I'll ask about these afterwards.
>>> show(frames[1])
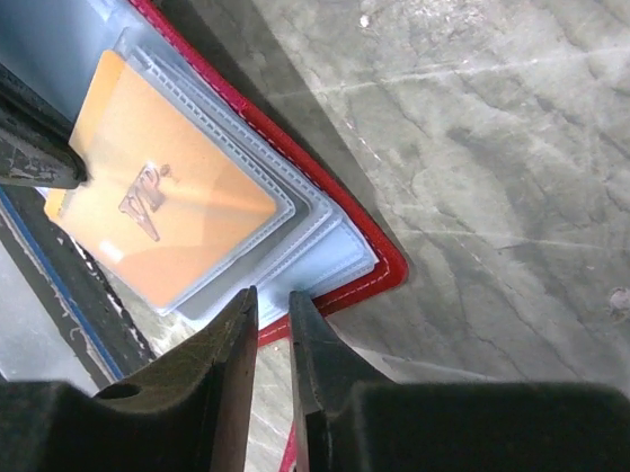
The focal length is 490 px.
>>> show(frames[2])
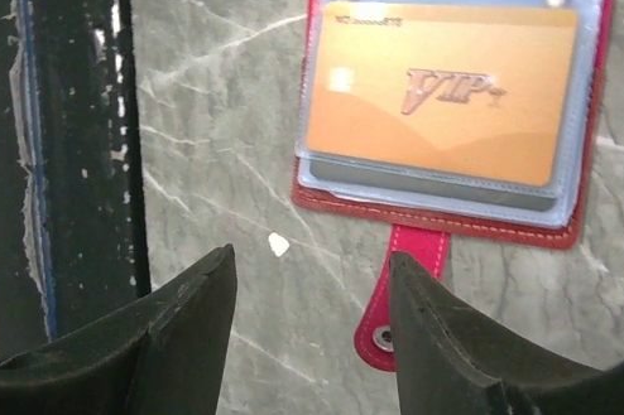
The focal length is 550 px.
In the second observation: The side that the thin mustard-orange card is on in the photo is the right.
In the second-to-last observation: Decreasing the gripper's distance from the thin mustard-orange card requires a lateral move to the left.
